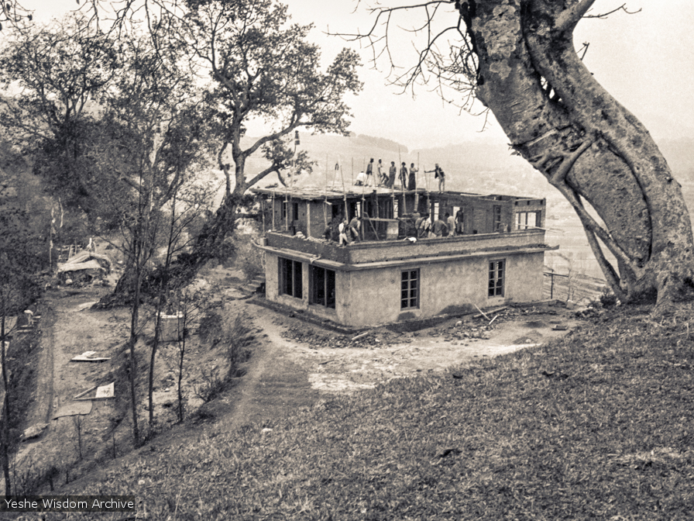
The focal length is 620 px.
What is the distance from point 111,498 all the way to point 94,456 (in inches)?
474

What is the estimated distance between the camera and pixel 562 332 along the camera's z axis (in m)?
23.4

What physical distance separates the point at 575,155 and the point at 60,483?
50.9ft

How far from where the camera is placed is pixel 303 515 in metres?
5.78

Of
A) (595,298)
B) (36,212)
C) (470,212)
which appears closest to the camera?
(470,212)

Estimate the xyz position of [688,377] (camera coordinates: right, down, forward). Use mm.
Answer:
(3554, 1212, 6464)

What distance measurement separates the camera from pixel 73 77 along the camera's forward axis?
103ft

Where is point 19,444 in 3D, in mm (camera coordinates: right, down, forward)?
(-10936, 6148, 20839)

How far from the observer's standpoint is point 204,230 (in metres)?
33.9

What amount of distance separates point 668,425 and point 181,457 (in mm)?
6480

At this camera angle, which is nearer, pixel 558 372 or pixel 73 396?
pixel 558 372

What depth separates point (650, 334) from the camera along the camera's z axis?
730cm

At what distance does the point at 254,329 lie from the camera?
25478 millimetres

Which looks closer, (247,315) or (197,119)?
(247,315)

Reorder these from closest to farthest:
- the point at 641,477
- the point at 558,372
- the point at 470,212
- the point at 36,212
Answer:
1. the point at 641,477
2. the point at 558,372
3. the point at 470,212
4. the point at 36,212

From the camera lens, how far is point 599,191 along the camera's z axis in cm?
629

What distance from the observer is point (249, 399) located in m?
17.4

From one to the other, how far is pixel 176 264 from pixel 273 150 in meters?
8.55

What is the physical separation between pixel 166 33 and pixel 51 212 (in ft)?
145

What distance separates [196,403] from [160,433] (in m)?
4.17

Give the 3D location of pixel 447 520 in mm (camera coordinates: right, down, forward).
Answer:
(814, 2109, 5053)

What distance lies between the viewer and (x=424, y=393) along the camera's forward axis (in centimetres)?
901

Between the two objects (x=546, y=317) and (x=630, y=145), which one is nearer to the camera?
(x=630, y=145)
